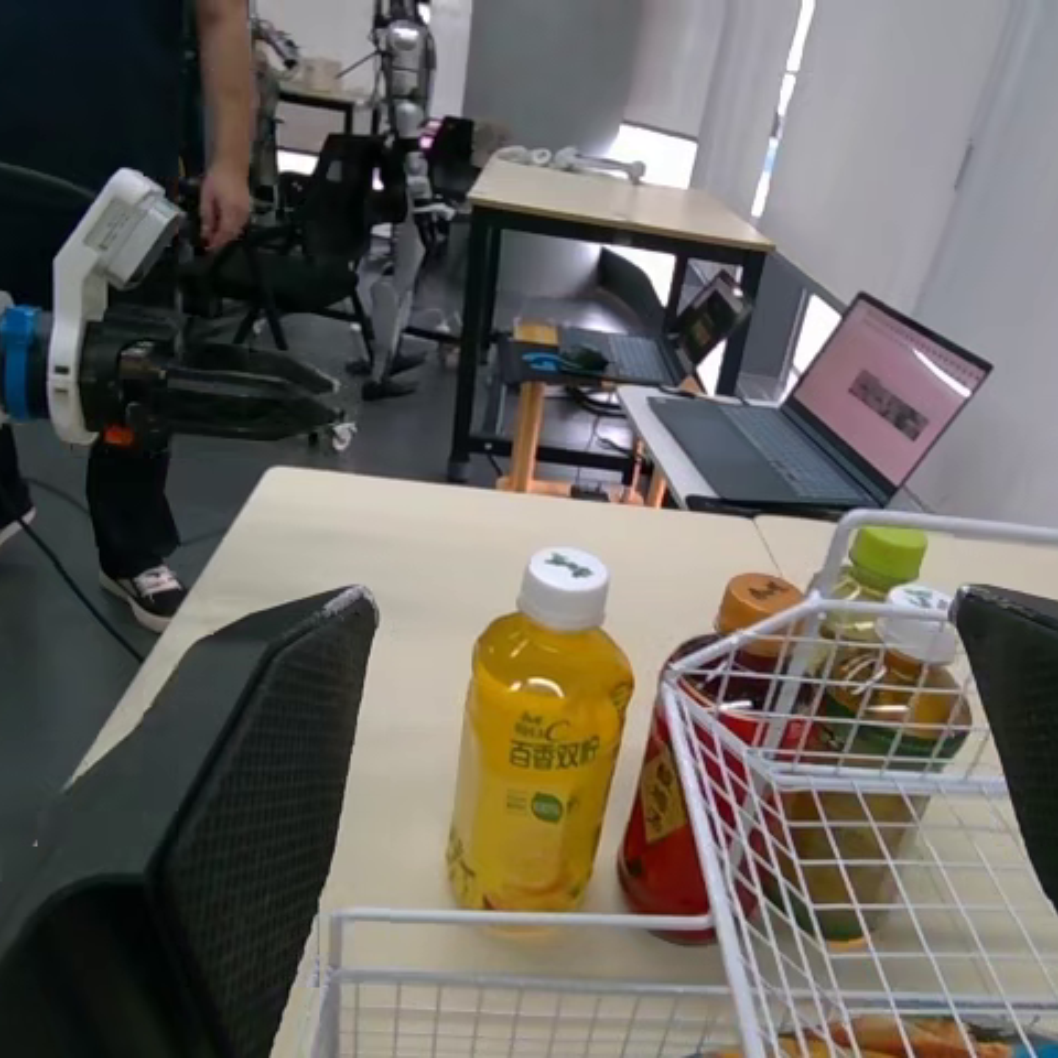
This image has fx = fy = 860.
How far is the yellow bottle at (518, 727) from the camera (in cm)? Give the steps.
Physical size ≈ 5.8 cm
Opposite edges: (463, 720), (620, 740)
Size in pixels = √((620 - 463)² + (740 - 720)²) = 158 px
Depth = focal length × physical size / size in pixels = 860 × 5.8 / 158 = 31.6 cm
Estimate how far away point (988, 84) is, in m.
1.220
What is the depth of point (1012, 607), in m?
0.093
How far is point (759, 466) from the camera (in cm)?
107.7
